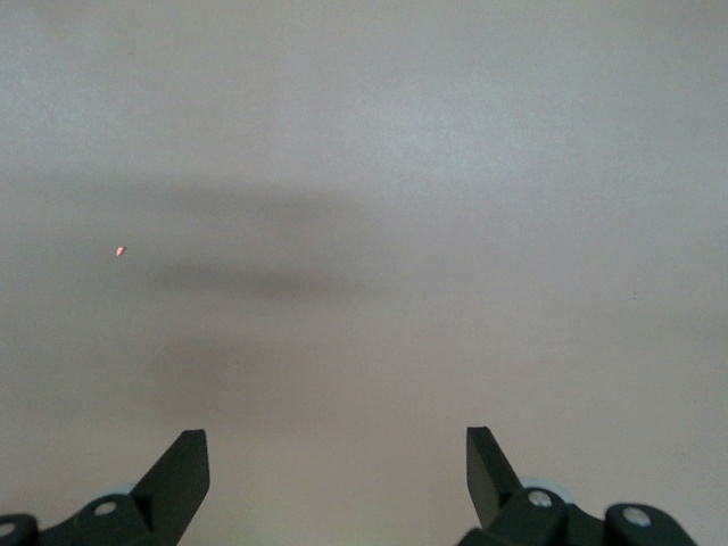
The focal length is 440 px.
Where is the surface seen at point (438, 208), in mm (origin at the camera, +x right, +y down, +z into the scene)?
(86, -79, 528)

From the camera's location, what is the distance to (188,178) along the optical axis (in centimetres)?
52.0

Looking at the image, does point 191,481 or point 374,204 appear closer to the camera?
point 191,481

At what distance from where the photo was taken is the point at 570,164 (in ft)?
1.691

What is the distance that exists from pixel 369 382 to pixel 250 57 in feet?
1.373

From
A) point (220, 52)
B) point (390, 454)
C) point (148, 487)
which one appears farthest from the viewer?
point (390, 454)

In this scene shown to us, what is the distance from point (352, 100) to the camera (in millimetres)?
499

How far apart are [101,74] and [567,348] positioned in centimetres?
65.1

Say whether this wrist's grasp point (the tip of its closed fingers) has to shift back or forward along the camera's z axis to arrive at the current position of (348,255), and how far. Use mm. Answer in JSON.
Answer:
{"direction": "forward", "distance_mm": 378}

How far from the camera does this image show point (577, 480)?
0.620 m

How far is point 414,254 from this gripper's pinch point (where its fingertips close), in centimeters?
39.3

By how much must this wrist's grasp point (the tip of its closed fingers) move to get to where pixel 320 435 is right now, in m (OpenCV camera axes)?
(-0.053, 0.160, 0.438)

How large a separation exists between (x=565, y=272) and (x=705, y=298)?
18.6 cm

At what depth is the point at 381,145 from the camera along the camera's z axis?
0.511m

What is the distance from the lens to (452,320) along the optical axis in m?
0.562

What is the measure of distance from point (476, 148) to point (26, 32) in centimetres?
51.7

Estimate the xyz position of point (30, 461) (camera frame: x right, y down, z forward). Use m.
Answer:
(-0.473, 0.262, 0.613)

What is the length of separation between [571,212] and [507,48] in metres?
0.203

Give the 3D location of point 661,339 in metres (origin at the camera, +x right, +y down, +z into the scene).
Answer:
(0.384, 0.084, 0.568)

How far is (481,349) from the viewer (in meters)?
0.571

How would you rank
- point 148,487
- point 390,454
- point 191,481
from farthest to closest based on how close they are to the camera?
1. point 390,454
2. point 191,481
3. point 148,487

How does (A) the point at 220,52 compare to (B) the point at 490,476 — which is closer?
(B) the point at 490,476

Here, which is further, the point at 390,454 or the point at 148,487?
the point at 390,454

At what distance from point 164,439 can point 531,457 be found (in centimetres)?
51.1

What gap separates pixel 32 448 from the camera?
23.94 inches

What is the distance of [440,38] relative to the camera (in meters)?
0.483

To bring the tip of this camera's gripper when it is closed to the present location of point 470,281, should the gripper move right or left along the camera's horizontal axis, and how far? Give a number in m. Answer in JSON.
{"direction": "right", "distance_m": 0.140}
